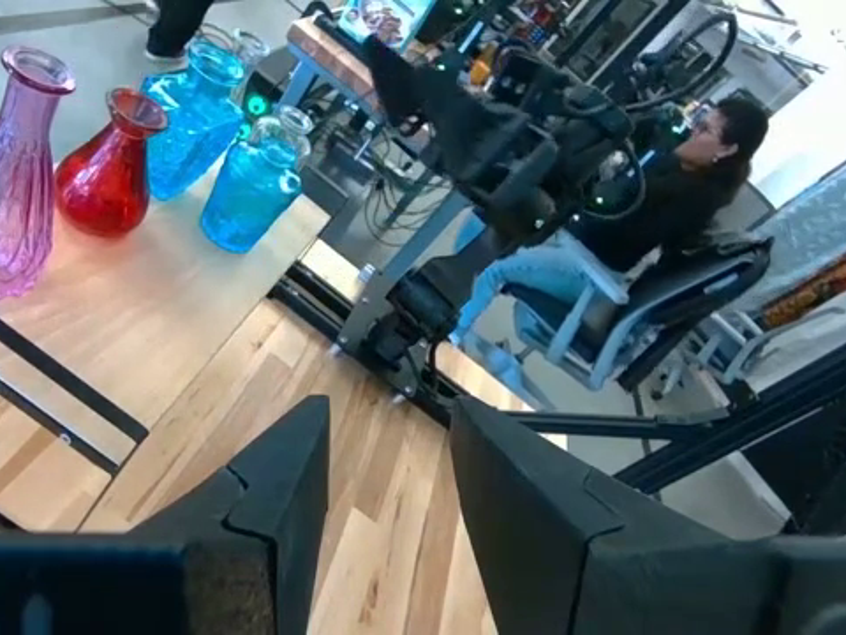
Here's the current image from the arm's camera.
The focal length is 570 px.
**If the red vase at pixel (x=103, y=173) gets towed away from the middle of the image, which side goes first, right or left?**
left

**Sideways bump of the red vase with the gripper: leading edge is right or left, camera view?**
left

